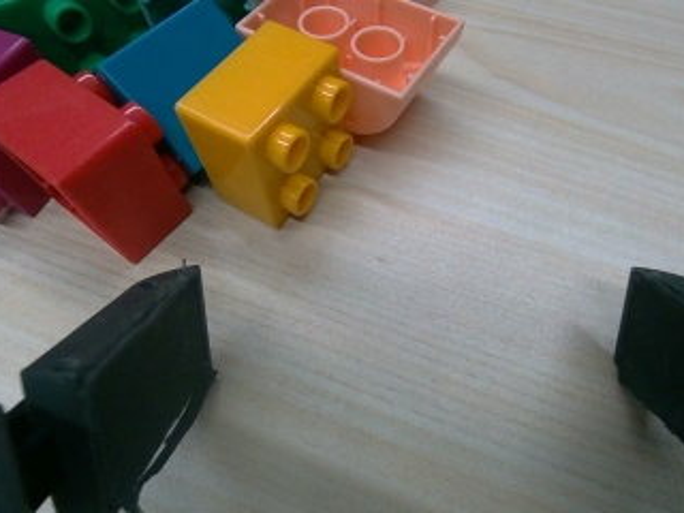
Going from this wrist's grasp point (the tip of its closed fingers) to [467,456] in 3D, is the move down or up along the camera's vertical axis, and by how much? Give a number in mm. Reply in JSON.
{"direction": "down", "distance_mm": 33}

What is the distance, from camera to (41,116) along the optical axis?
94mm

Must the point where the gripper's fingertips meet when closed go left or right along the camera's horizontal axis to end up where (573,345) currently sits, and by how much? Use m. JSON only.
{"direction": "right", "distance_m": 0.035}

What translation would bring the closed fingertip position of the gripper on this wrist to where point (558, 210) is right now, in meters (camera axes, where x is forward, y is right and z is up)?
(0.003, 0.039, 0.018)

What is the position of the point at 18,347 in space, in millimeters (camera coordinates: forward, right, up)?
(106, -71, -20)

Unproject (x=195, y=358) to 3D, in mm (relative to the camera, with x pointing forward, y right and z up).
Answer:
(80, -24, -17)

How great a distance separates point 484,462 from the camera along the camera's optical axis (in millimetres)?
89

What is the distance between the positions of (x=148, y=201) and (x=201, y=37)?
0.041 meters

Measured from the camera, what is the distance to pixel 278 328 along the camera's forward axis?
0.104 m

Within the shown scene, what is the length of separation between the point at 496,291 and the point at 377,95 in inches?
2.07

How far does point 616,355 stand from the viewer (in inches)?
3.67

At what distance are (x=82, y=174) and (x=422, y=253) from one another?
73mm

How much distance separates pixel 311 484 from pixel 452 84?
0.372 ft

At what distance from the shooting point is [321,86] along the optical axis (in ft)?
0.320

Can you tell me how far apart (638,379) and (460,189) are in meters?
0.060

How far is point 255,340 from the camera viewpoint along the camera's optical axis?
0.339 ft

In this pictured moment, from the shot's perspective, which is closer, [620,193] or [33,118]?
[33,118]

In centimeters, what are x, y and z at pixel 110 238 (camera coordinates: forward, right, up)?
(10.4, -5.0, 0.4)

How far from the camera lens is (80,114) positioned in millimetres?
94

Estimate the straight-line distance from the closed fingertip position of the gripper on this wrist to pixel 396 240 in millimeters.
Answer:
11

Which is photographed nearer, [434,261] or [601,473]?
[601,473]

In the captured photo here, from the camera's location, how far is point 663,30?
0.144 meters

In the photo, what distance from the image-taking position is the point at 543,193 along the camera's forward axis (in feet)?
0.384

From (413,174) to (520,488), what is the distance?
3.02 inches
